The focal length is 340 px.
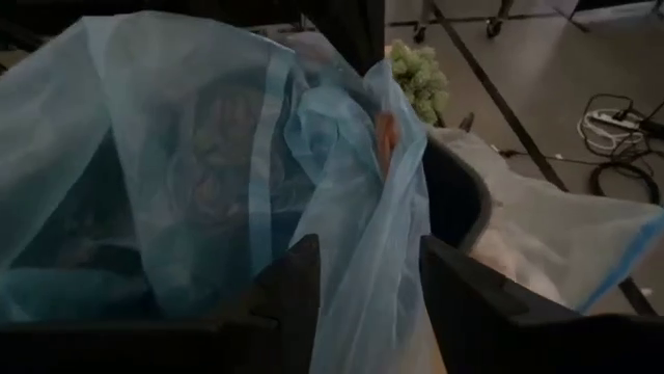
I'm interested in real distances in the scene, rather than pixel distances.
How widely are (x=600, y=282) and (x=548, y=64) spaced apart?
2.49 metres

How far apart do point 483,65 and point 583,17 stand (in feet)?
4.22

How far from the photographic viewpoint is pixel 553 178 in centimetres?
166.6

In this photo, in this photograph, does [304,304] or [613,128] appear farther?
[613,128]

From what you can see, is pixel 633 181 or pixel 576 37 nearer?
pixel 633 181

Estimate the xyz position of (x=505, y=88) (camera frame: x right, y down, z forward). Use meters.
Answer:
(1.094, -0.640, 2.148)

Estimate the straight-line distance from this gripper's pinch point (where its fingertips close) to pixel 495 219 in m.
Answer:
0.32

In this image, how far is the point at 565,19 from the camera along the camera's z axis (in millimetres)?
2763

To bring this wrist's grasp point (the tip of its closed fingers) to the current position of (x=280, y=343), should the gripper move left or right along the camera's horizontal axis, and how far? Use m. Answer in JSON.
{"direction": "left", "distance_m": 0.021}

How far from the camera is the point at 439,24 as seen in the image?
105.59 inches

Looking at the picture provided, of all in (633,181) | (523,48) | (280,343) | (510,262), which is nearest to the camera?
(280,343)

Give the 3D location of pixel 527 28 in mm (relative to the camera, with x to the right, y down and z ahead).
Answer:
(1538, -1282, 2664)

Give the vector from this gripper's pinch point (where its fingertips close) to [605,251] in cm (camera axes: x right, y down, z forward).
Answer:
(29.0, 5.3, 26.0)

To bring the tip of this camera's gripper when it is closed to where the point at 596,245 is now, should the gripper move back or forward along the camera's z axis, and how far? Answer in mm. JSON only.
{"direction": "forward", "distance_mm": 264}

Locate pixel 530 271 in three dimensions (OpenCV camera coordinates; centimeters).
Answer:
(21.0, 9.1, 36.0)

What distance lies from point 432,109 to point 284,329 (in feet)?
1.61

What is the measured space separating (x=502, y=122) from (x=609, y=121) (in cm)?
62.0

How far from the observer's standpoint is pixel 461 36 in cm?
257.3

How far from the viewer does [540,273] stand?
1.192 ft

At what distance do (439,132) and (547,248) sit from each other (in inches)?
8.32

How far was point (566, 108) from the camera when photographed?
201.9 cm

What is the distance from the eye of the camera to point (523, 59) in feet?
7.77

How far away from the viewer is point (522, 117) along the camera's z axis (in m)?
1.97

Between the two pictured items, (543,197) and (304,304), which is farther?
(543,197)

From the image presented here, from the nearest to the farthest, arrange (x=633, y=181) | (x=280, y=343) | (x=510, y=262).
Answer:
1. (x=280, y=343)
2. (x=510, y=262)
3. (x=633, y=181)

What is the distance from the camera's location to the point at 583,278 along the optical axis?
0.37 m

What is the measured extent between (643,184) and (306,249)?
2.19 m
